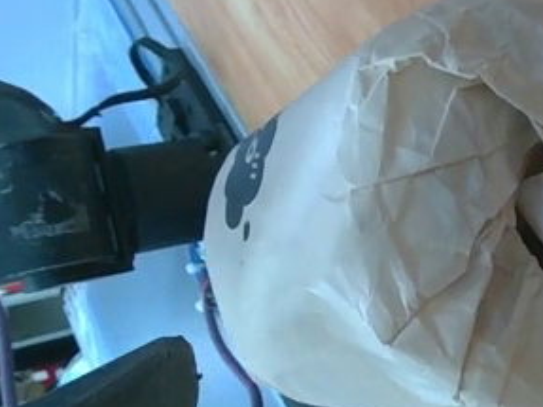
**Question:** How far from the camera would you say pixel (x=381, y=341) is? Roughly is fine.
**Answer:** The camera is 17 cm from pixel (x=381, y=341).

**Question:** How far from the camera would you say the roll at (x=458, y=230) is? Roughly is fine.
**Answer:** The camera is 17 cm from the roll at (x=458, y=230).

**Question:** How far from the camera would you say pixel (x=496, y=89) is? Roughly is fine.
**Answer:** The camera is 17 cm from pixel (x=496, y=89).

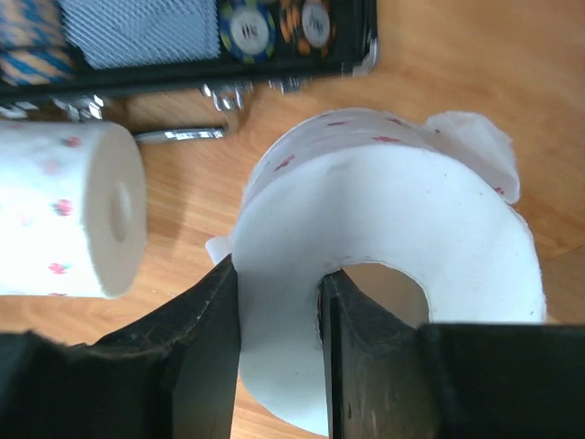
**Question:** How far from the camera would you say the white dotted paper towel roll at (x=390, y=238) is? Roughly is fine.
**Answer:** The camera is 12 cm from the white dotted paper towel roll at (x=390, y=238).

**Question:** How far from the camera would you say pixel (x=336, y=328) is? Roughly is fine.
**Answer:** The camera is 9 cm from pixel (x=336, y=328).

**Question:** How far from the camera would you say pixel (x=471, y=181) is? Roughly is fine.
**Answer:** The camera is 11 cm from pixel (x=471, y=181).

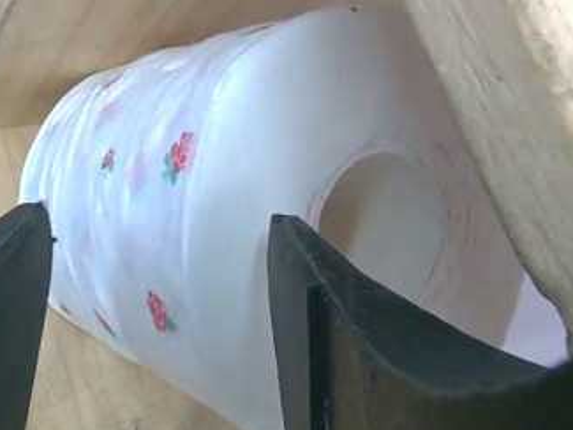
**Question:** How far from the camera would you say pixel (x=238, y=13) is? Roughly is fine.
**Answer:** The camera is 25 cm from pixel (x=238, y=13).

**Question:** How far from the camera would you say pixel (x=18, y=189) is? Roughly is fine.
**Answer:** The camera is 27 cm from pixel (x=18, y=189).

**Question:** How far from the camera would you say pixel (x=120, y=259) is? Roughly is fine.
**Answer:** The camera is 18 cm from pixel (x=120, y=259).

